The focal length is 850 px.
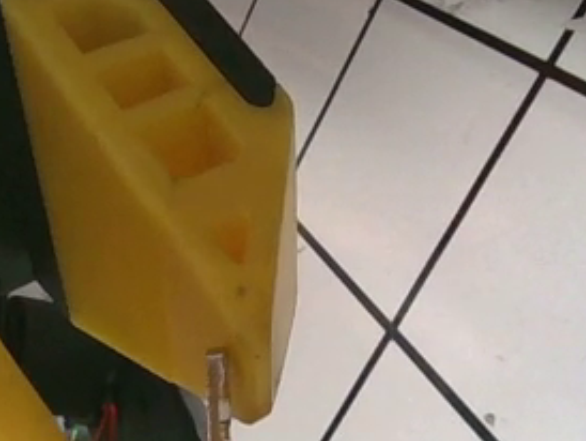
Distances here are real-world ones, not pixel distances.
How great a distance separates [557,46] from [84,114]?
20.7 cm

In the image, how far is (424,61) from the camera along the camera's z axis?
1.061ft

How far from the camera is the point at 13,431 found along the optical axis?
7.6 centimetres

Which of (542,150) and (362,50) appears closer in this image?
(542,150)

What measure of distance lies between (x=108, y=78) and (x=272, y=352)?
1.62 inches

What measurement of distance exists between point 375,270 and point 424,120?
57 millimetres

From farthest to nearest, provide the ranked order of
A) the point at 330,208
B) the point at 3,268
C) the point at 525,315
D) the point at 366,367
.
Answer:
1. the point at 330,208
2. the point at 366,367
3. the point at 525,315
4. the point at 3,268

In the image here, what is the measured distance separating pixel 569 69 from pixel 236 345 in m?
0.207

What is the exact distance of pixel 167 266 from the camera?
9.8 cm

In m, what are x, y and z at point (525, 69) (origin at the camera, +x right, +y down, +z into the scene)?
(0.073, -0.048, 0.283)

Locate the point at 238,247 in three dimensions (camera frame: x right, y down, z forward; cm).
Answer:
(-0.6, 0.3, 9.7)

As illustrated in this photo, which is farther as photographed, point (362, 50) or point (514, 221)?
point (362, 50)

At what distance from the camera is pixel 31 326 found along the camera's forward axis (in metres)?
0.429

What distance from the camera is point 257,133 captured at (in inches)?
4.14

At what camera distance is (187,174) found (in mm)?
106

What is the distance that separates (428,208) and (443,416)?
2.87 inches

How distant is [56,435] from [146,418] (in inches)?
13.73

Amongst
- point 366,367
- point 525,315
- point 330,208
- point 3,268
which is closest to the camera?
point 3,268

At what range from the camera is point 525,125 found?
277mm

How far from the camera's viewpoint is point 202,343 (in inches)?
3.90

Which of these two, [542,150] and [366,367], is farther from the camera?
[366,367]

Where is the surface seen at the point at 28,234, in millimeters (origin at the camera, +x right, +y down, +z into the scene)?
(-47, 2, 146)

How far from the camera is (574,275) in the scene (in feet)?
0.817
